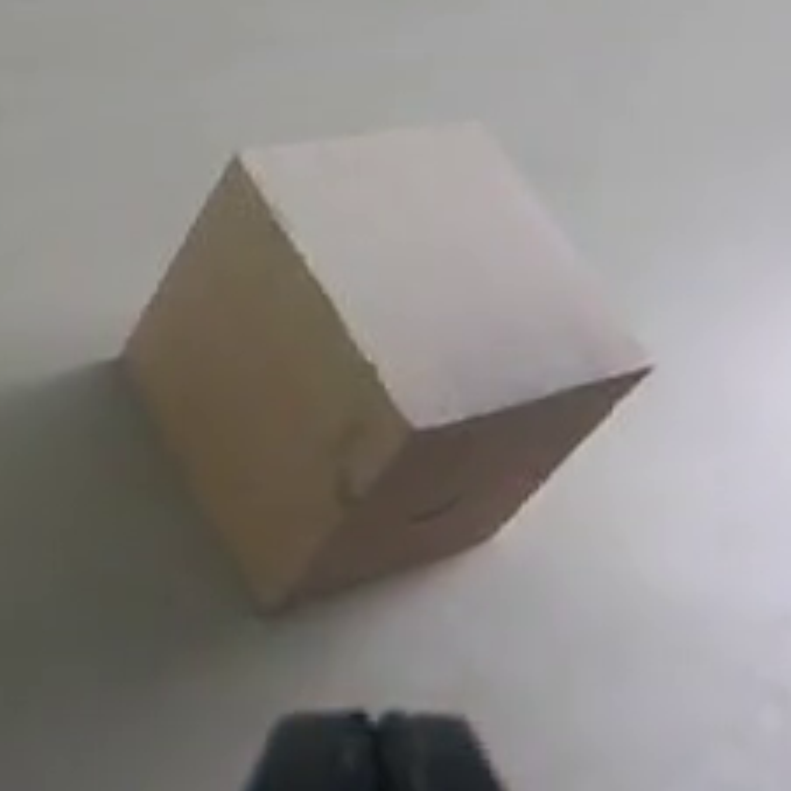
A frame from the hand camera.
Question: Width of the small cube at 372,348 please. [cm] Round it.
Answer: It's about 11 centimetres across.

Question: Distance of the small cube at 372,348 from the lens? [cm] Round it.
Answer: 37 centimetres or so.

